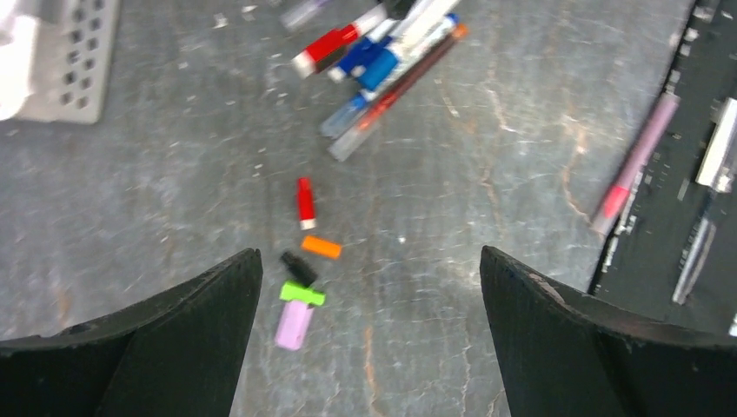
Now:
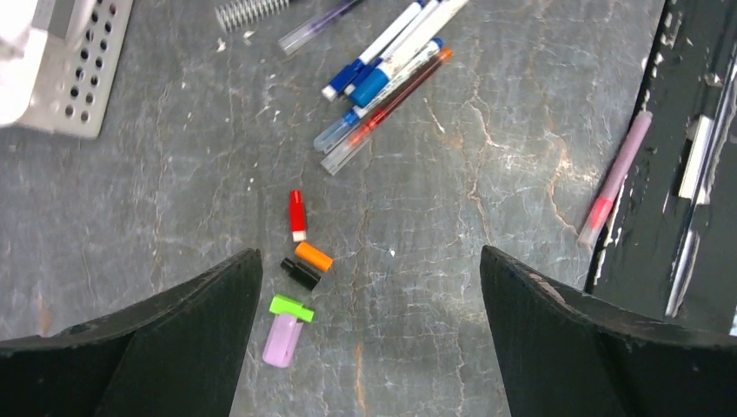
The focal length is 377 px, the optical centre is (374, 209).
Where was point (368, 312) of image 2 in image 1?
[378, 297]
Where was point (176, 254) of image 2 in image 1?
[187, 240]
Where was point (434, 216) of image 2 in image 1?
[445, 203]
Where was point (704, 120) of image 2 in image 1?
[732, 102]
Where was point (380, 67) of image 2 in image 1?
[389, 47]
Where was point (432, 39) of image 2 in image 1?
[446, 15]
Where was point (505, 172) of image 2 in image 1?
[518, 158]
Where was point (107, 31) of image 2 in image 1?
[99, 8]
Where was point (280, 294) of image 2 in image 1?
[290, 281]
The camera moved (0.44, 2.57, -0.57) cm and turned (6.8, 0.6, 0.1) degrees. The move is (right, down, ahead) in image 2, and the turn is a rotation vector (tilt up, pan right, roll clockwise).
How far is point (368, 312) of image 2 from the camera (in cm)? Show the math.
Same point in image 1: (378, 297)
Lens distortion: small
Without the rotation = (378, 297) rotated by (-6.8, -0.6, -0.1) degrees = (374, 346)
Disparity in y = 346 - 312 = 34 px
Pixels from centre = 346 - 209 = 137 px
Depth = (focal length * move down - pixels from centre * move ahead) / disparity = (377 * 2.57 - 137 * (-0.57)) / 34 = (968.89 - (-78.09)) / 34 = 1046.98 / 34 = 30.8 cm
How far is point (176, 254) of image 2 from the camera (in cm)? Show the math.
Same point in image 1: (187, 240)
Lens distortion: small
Without the rotation = (187, 240) rotated by (-6.8, -0.6, -0.1) degrees = (179, 286)
Disparity in y = 286 - 254 = 32 px
Pixels from centre = 286 - 209 = 77 px
Depth = (focal length * move down - pixels from centre * move ahead) / disparity = (377 * 2.57 - 77 * (-0.57)) / 32 = (968.89 - (-43.89)) / 32 = 1012.78 / 32 = 31.6 cm
